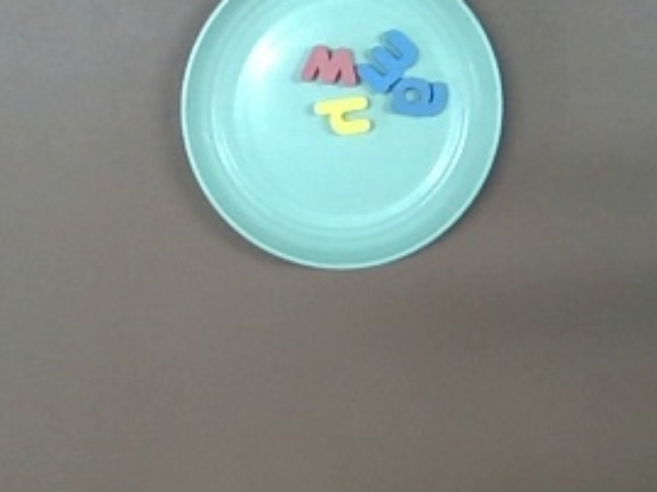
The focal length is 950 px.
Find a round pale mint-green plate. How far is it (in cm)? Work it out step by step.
Location: (324, 196)
Edges: (181, 107), (502, 107)
Size in the image = 502 - 181 = 321 px
Real size ≈ 20.0 cm
Depth = focal length · real size / size in the image = 950 · 20.0 / 321 = 59.2 cm
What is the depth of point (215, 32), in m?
0.588
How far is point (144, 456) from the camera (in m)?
0.657
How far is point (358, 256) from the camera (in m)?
0.605
